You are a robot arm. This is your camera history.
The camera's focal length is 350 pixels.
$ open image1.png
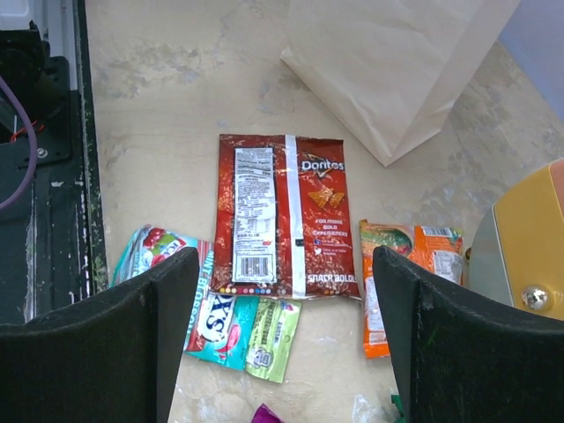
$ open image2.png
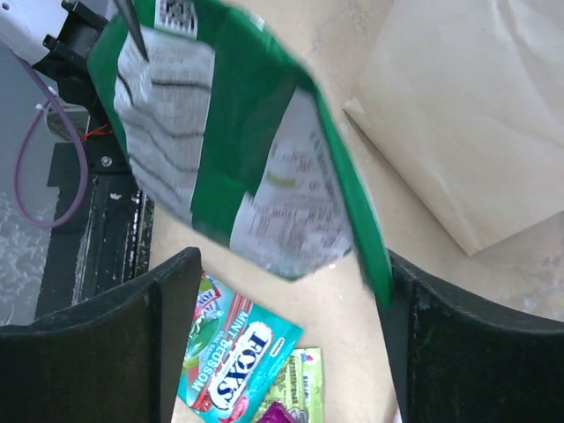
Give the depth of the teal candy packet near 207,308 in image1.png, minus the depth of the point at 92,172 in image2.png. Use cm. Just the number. -8.3
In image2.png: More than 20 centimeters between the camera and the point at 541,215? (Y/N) Y
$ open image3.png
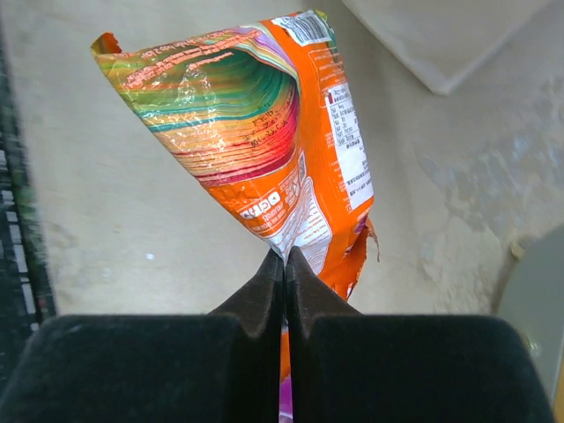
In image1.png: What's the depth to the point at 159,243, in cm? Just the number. 40.6
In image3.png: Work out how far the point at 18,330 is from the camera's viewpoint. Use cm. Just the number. 32.4
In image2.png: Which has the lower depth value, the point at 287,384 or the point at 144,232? point at 287,384
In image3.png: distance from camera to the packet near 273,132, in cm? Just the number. 12.0
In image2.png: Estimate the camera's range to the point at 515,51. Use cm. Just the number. 24.5
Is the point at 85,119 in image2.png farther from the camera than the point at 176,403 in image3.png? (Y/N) Y
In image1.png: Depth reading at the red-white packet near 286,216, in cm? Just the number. 43.8
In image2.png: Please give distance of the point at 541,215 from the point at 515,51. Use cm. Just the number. 14.8
